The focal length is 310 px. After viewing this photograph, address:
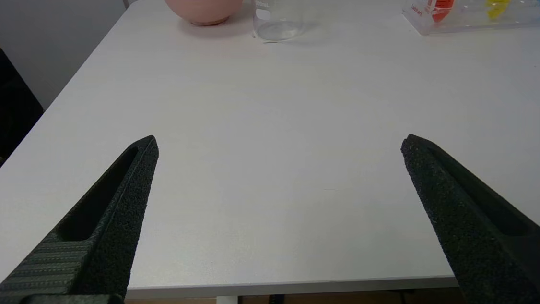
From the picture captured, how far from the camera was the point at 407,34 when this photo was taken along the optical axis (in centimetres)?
44.1

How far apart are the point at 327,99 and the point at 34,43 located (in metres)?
0.735

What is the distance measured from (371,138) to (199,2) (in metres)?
0.334

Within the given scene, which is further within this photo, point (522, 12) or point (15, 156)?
point (522, 12)

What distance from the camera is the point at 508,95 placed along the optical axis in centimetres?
33.3

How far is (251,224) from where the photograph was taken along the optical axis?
0.241 m

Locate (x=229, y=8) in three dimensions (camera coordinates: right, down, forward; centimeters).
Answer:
(-6.4, -22.6, 48.5)

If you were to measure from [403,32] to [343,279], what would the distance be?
0.374 metres

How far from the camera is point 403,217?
0.783 feet

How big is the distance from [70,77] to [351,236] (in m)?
0.824

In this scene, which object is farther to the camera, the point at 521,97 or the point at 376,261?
the point at 521,97

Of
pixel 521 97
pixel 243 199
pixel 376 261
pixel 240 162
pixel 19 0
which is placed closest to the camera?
pixel 376 261

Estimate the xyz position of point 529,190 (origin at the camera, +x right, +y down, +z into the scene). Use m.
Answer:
(0.204, 0.030, 0.250)

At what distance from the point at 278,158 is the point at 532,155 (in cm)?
21.9

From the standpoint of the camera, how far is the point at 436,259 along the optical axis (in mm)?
214

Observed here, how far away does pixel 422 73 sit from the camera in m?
0.371

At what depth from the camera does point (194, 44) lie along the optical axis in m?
0.455

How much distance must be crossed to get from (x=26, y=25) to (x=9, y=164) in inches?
21.46

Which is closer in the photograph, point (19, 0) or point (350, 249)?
point (350, 249)

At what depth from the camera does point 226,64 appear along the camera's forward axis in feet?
1.349

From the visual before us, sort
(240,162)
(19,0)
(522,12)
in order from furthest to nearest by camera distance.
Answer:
(19,0), (522,12), (240,162)

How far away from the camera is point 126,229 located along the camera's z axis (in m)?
0.087

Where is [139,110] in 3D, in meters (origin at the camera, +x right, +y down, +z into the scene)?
(-0.151, -0.048, 0.352)
